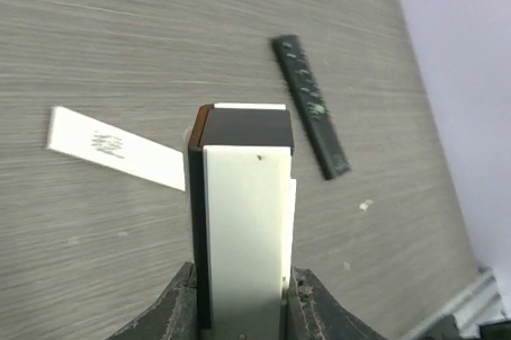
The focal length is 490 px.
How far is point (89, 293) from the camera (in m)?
0.288
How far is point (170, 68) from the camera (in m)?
0.376
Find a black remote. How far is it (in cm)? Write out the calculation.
Pixel: (301, 82)
Endpoints: (282, 36), (338, 176)
Size in the image = √((338 - 282)² + (176 - 36)²) = 151 px
Actual size ≈ 15.0 cm
Distance = focal length · actual size / size in the image = 490 · 15.0 / 151 = 48.7 cm
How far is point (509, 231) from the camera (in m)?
0.747
